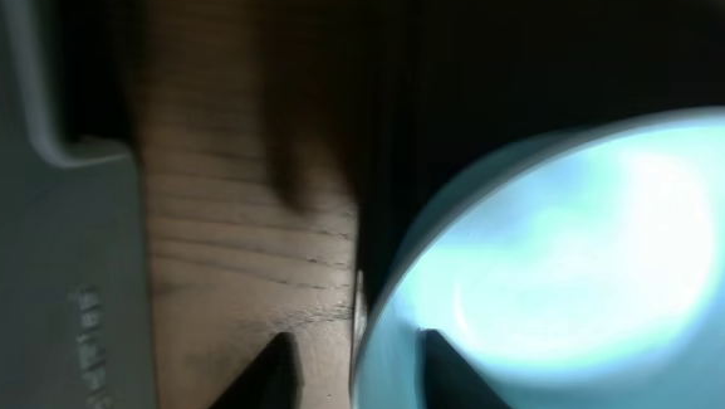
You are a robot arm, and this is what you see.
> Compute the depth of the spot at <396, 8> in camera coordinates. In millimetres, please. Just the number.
106
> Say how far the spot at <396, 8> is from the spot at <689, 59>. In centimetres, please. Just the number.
7.8
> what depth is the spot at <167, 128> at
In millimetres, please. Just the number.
118
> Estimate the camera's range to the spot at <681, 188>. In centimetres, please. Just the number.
11.4
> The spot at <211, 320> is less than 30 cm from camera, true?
Yes
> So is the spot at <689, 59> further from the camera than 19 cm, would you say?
No
